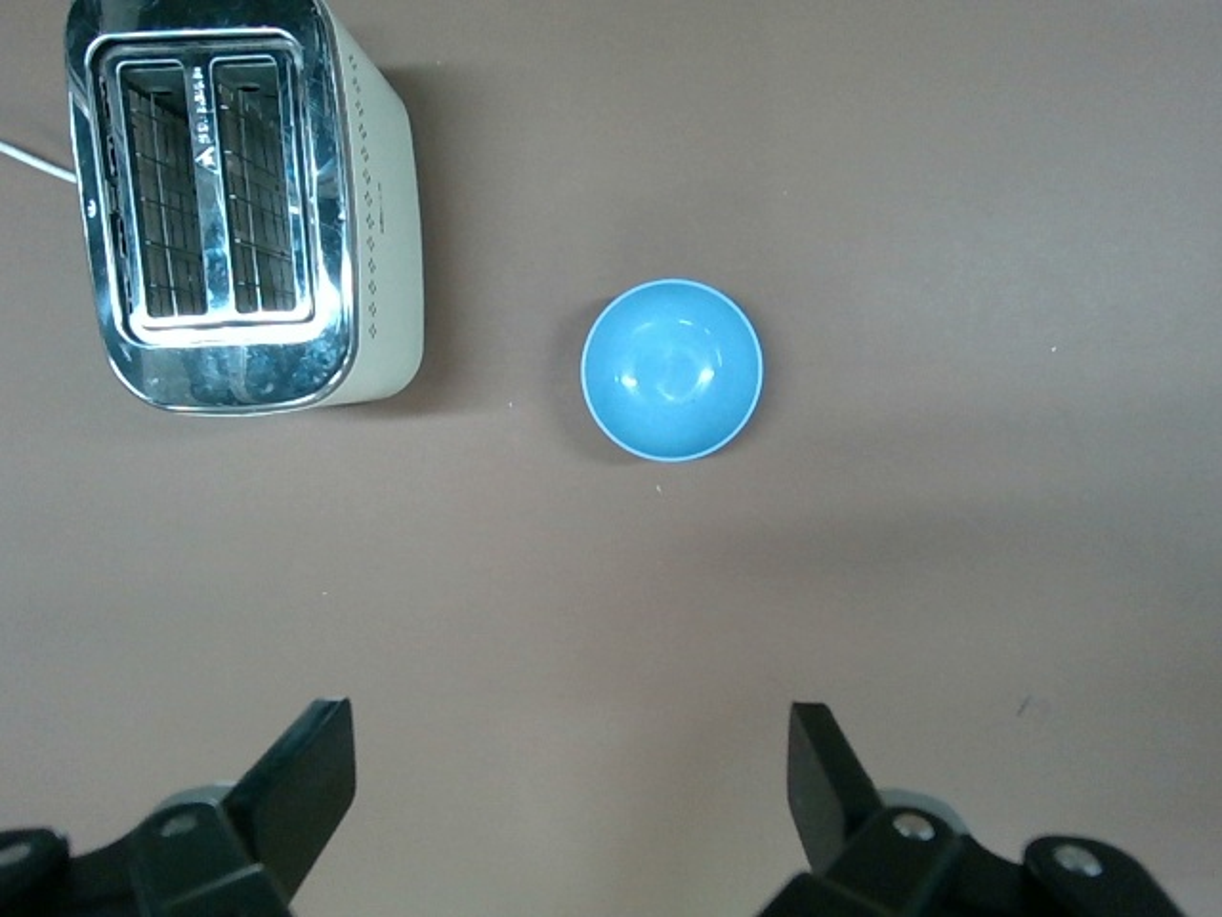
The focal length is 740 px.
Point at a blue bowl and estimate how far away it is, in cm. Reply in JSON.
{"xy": [669, 367], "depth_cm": 59.4}
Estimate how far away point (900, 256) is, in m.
0.598
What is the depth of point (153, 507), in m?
0.620
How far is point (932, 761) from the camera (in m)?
0.650
